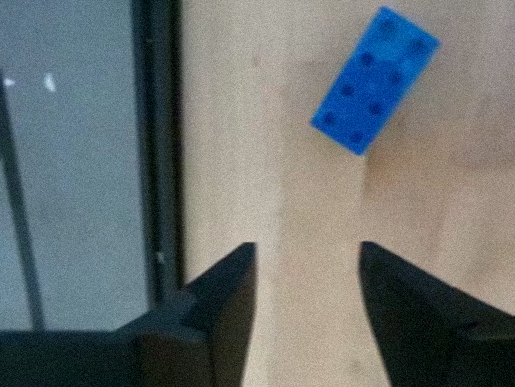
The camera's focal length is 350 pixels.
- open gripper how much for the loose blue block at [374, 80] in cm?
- Probably around 3 centimetres.
